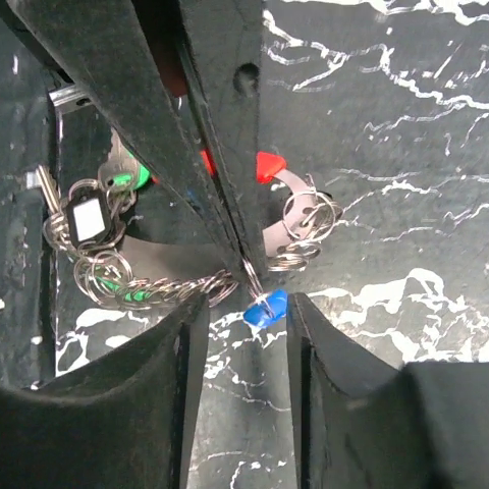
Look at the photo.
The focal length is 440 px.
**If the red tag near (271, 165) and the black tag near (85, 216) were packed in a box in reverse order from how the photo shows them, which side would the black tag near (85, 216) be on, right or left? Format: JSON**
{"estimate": "right"}

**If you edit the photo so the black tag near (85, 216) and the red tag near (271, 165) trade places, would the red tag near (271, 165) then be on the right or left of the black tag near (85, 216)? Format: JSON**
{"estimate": "left"}

